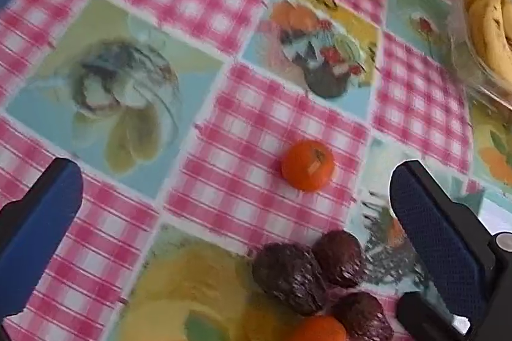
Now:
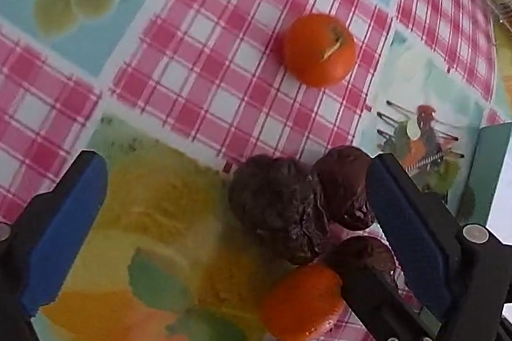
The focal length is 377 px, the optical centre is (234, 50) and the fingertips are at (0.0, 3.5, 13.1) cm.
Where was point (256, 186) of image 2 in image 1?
[268, 263]
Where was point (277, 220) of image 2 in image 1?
[284, 284]
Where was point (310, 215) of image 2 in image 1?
[310, 280]
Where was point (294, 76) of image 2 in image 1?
[292, 186]
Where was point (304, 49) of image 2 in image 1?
[295, 168]
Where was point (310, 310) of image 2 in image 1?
out of view
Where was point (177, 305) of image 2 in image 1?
out of view
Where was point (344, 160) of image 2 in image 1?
[333, 241]
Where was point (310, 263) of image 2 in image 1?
[316, 314]
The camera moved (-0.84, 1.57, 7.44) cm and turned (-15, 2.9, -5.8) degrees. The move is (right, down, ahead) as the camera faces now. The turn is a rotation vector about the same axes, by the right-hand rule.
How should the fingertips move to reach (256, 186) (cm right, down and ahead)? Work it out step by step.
Match in image 1: (268, 263)
Lens distortion: too large to triangulate
Depth ~ 13.4 cm
Right of the camera ~ 0.8 cm
Down from the camera ~ 5.1 cm
From the fingertips = (right, down, depth) - fingertips = (0.8, 5.1, 13.4) - (0.0, 3.5, 13.1) = (0.8, 1.6, 0.3) cm
Between the fingers? maybe
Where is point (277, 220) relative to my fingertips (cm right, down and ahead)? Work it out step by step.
Match in image 1: (284, 284)
Lens distortion: too large to triangulate
Depth ~ 12.9 cm
Right of the camera ~ 1.6 cm
Down from the camera ~ 6.3 cm
From the fingertips = (right, down, depth) - fingertips = (1.6, 6.3, 12.9) - (0.0, 3.5, 13.1) = (1.6, 2.8, -0.2) cm
Between the fingers? no
